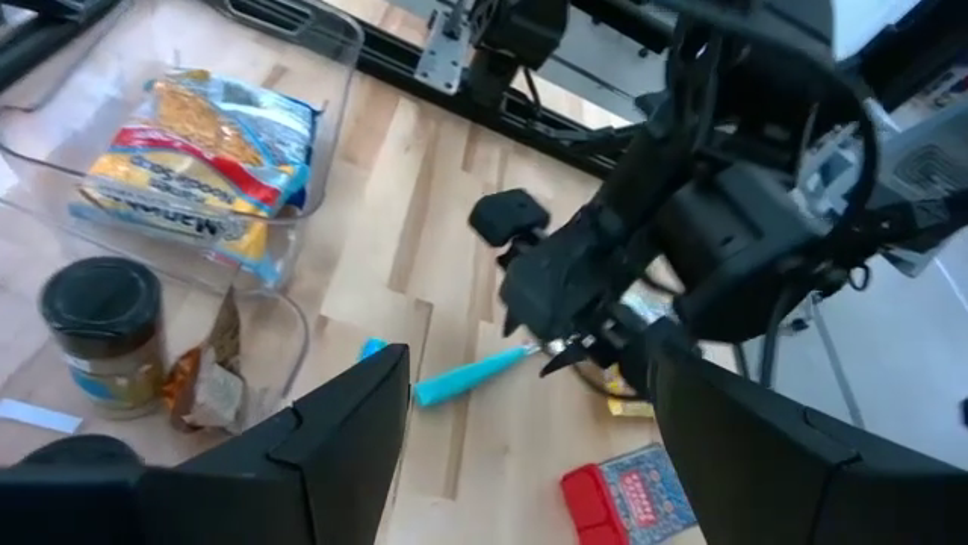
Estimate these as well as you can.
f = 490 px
Q1. If a left-to-right scan line sweeps across the photo, does it pass the gripper after or before the spice jar?
[A] before
[B] after
A1. [B]

Q2. If a depth map placed the snack packet @ x=209, y=150 at the distance where the spice jar really is, would the mapped distance for the snack packet @ x=209, y=150 be too high or too low?
[A] too low
[B] too high
A2. [A]

Q3. If a banner gradually covered the image from the top down, which of the snack packet @ x=209, y=150 or the spice jar would be hidden first?
[A] the snack packet
[B] the spice jar
A3. [A]

Q4. Would the spice jar need a longer hook than the snack packet @ x=209, y=150 to pull it in to the camera?
[A] no
[B] yes
A4. [A]

